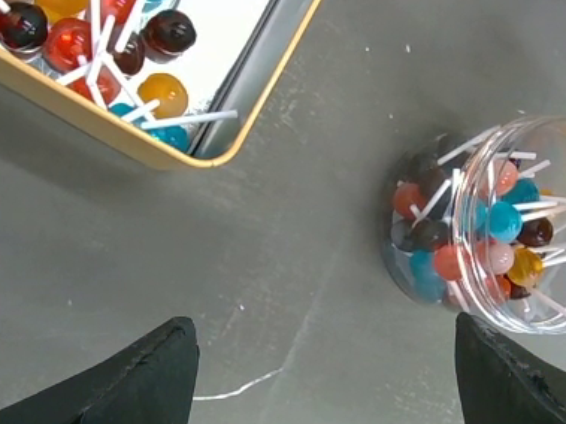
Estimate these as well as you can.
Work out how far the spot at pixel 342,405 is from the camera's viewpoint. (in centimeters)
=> Somewhere near 24.6 cm.
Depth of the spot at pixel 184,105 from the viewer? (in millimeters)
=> Somewhere near 203 mm.
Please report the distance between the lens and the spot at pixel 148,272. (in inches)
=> 8.3 in, roughly.
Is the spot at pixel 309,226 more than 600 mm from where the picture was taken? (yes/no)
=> No.
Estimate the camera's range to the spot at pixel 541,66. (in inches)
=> It's roughly 11.2 in from the lens.
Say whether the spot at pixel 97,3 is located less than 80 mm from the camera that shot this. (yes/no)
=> No.
